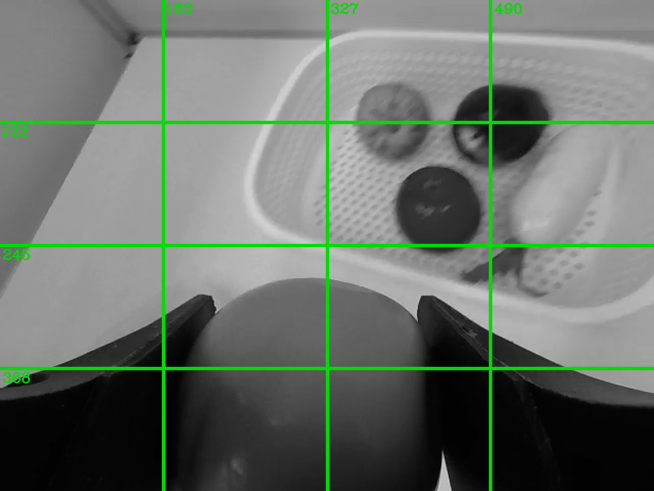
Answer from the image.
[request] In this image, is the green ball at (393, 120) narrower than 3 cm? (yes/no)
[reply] no
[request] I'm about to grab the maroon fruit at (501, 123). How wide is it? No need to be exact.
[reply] 8 cm
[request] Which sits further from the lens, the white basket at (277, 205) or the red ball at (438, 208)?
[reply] the white basket
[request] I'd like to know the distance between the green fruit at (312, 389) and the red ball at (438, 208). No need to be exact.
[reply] 27 cm
